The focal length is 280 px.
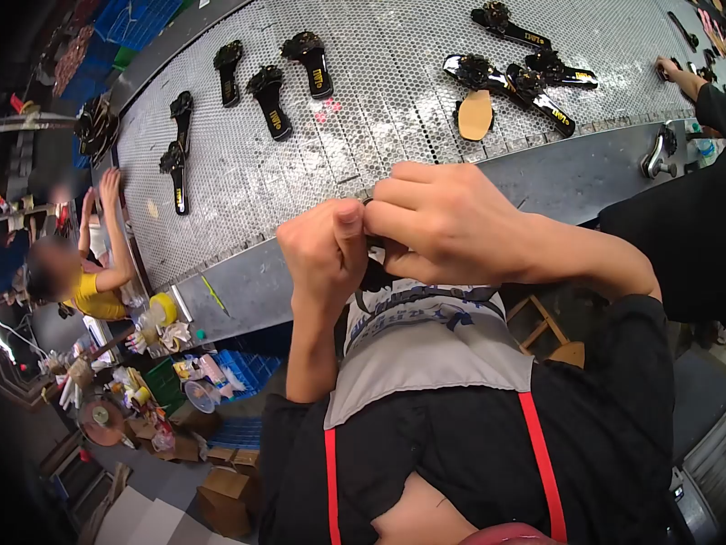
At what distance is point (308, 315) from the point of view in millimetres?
277

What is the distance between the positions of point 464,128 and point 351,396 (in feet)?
2.000

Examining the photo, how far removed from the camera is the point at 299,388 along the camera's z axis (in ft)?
1.126

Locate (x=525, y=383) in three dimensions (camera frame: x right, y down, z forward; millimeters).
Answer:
(131, 94, 188)

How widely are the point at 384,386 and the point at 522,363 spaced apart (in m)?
0.129

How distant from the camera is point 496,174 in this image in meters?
0.605

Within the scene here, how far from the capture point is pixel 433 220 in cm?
16.4

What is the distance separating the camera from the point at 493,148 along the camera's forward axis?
2.012 feet

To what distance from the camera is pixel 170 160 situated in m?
0.682

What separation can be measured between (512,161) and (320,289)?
0.606 meters

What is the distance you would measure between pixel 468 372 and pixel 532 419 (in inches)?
2.71

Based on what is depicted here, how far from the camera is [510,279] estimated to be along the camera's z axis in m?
0.191

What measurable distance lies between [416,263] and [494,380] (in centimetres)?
11.6

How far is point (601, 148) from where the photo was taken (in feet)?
1.667

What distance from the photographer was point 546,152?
0.551m

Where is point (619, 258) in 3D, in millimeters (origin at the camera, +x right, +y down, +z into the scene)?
(271, -11, 203)

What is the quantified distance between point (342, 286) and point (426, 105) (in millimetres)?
615

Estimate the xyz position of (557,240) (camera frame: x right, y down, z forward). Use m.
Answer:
(0.159, -0.025, 0.187)
